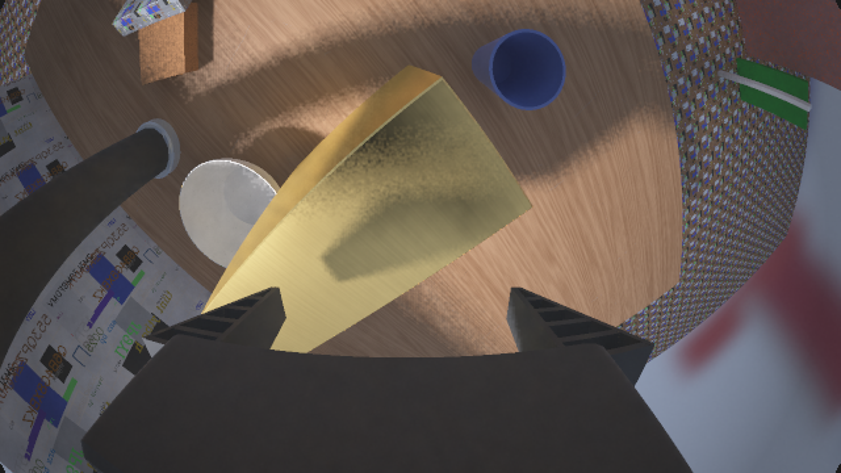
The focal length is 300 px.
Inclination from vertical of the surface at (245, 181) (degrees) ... 90
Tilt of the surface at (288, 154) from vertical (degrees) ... 90
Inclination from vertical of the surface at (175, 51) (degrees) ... 90
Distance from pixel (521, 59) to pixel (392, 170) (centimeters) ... 27.5
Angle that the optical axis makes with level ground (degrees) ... 56
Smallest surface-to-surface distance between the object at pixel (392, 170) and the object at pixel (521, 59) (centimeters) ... 4.3
